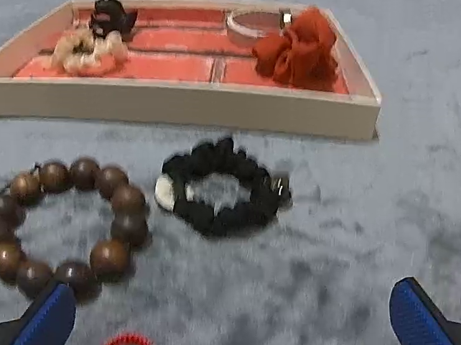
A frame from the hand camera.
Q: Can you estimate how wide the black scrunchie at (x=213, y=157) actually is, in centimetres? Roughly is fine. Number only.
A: 6
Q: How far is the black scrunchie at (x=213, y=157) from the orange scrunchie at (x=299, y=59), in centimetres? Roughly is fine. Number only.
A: 13
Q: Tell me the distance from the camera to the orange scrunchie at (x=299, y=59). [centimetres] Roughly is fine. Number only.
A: 31
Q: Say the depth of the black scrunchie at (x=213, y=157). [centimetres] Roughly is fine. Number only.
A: 23
